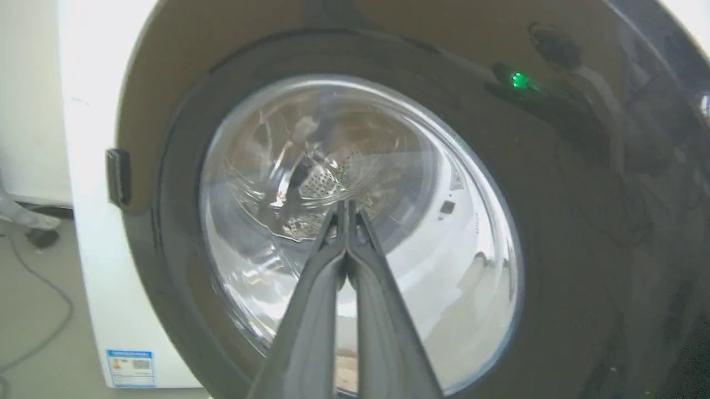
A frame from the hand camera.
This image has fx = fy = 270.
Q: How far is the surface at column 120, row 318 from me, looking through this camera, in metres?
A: 0.407
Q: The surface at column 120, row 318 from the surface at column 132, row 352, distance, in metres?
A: 0.084
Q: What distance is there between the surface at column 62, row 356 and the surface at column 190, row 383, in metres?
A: 0.247
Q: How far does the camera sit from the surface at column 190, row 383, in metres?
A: 0.507
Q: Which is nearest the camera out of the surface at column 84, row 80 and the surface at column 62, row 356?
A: surface at column 84, row 80
